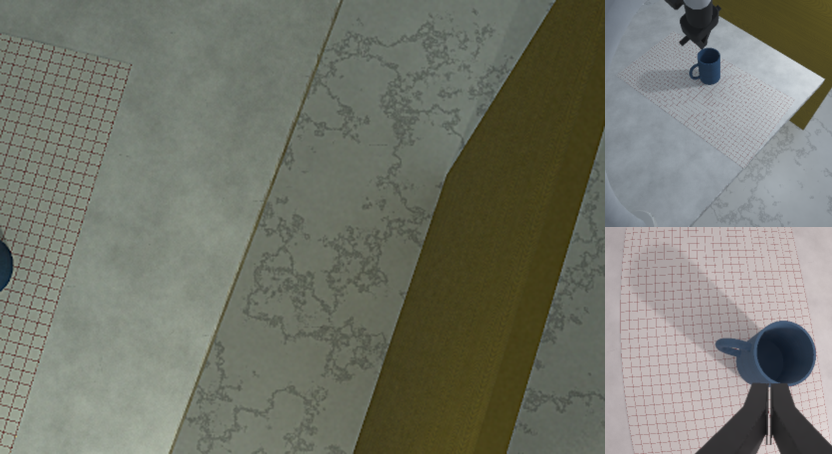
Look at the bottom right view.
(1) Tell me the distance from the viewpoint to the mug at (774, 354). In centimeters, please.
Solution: Roughly 35.7 centimeters.
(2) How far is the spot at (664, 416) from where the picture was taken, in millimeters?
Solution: Looks like 328 millimeters.
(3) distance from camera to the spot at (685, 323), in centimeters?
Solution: The camera is 35.4 centimeters from the spot at (685, 323).
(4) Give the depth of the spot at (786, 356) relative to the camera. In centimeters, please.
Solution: The camera is 34.3 centimeters from the spot at (786, 356).
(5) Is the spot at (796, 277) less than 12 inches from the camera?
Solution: No
